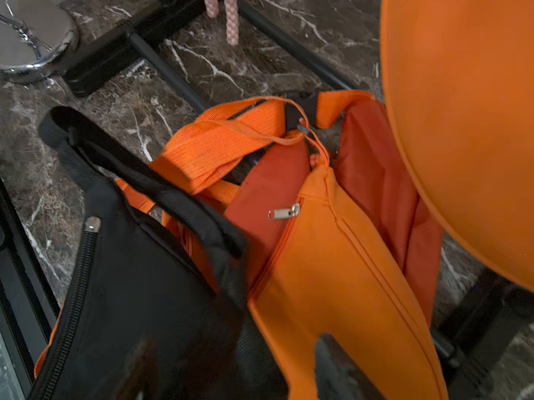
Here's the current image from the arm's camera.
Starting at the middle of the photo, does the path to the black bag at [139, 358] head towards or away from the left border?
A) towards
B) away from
A
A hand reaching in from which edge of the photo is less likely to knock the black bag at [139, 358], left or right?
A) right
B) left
A
